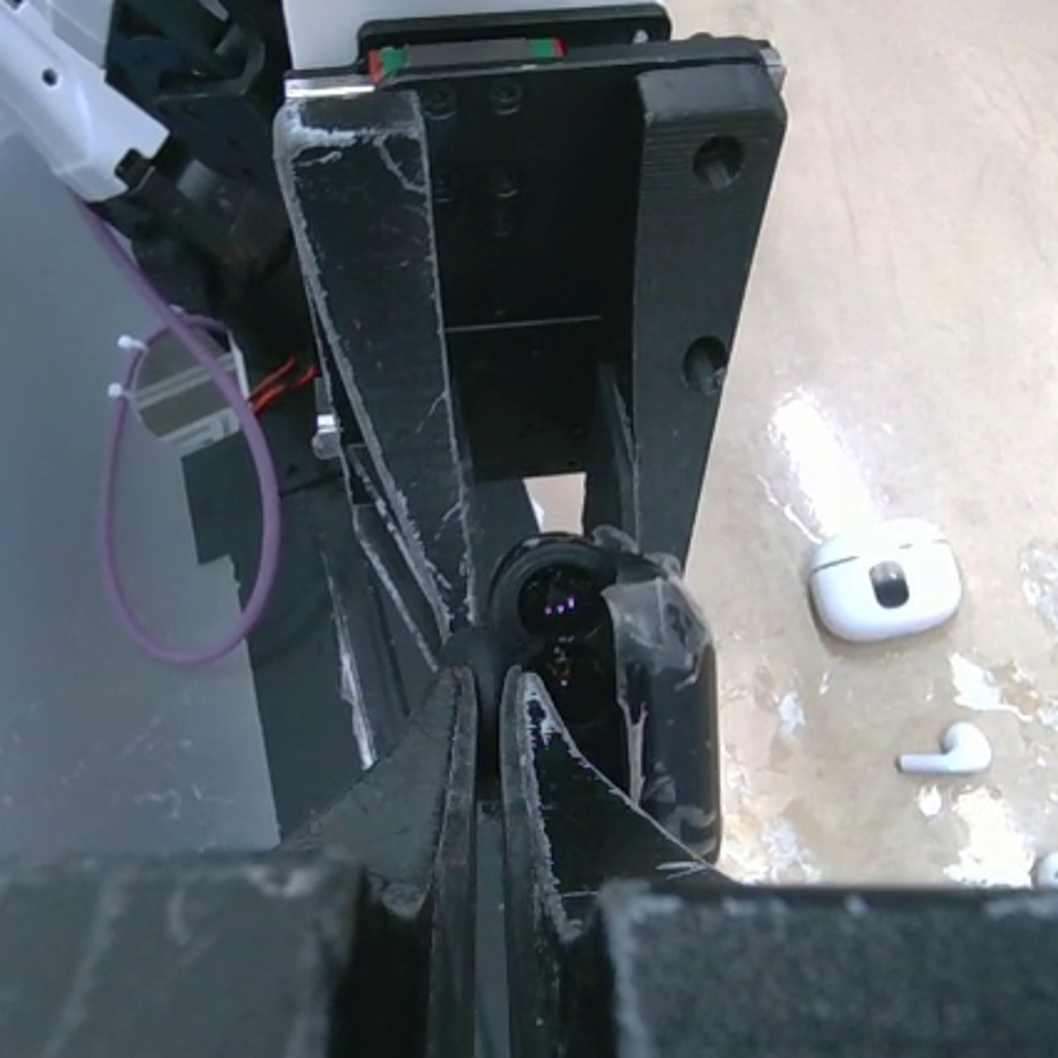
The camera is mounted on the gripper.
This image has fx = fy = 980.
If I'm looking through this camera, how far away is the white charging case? 14.6 inches
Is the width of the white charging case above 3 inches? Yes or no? no
